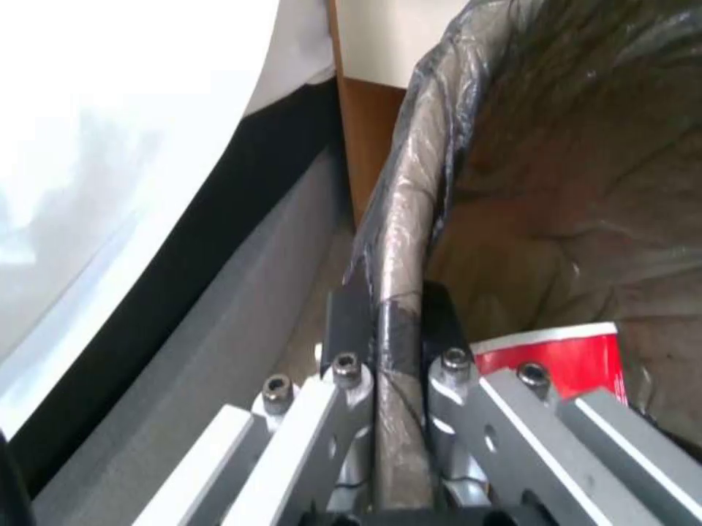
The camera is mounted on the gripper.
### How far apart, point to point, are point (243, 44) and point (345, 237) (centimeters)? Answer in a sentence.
The actual distance between point (243, 44) and point (345, 237) is close to 46.4 centimetres.

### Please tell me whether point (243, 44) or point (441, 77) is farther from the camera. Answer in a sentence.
Of point (243, 44) and point (441, 77), the one sitting further away is point (243, 44).

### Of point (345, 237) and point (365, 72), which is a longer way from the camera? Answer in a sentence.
Between point (365, 72) and point (345, 237), the one that lies farther from the camera is point (345, 237).

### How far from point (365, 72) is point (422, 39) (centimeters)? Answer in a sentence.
distance from point (422, 39) to point (365, 72) is roughly 10.3 centimetres

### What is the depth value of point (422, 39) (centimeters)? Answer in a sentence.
Point (422, 39) is at a depth of 46.4 centimetres.

